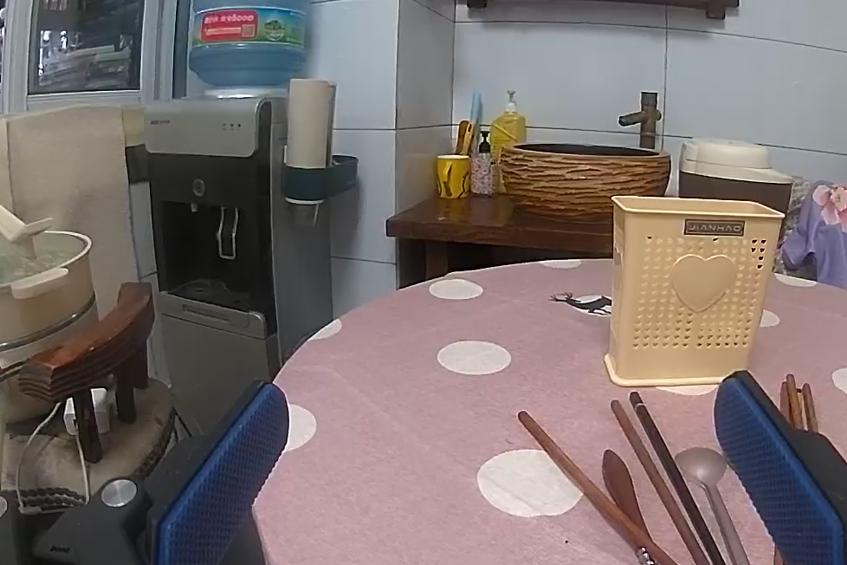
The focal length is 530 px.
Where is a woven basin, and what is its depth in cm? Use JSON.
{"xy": [554, 180], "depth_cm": 105.5}
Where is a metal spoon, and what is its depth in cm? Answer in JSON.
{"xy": [704, 465], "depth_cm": 31.6}
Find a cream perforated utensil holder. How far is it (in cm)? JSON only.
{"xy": [695, 262], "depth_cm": 40.9}
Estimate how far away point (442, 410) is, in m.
0.396
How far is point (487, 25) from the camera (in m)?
1.427
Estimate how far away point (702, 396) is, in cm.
41.4
